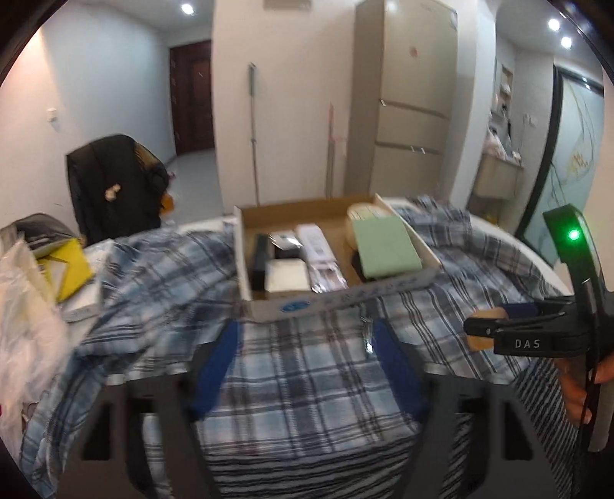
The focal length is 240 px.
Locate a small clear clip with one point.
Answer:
(367, 334)

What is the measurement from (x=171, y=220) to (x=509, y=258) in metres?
2.190

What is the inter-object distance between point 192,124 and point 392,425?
14.589ft

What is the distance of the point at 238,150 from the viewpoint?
147.2 centimetres

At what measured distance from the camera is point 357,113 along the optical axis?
1330mm

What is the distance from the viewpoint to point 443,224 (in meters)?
0.374

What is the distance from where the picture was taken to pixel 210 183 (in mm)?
2468

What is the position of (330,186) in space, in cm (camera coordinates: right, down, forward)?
(16.4, -50.2, 156.8)

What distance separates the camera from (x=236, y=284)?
0.275 metres

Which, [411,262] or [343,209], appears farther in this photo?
[343,209]

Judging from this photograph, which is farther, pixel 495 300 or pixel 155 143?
pixel 155 143

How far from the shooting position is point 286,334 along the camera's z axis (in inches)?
9.26

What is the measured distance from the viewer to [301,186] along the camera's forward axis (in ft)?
5.694

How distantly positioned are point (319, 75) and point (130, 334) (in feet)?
5.597

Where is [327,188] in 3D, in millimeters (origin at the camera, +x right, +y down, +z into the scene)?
(144, -493, 1587)

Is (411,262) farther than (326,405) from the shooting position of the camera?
Yes

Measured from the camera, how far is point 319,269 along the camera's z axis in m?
0.291

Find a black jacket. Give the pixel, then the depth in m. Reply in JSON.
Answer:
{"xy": [114, 180], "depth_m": 0.922}

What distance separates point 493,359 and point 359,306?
0.616ft
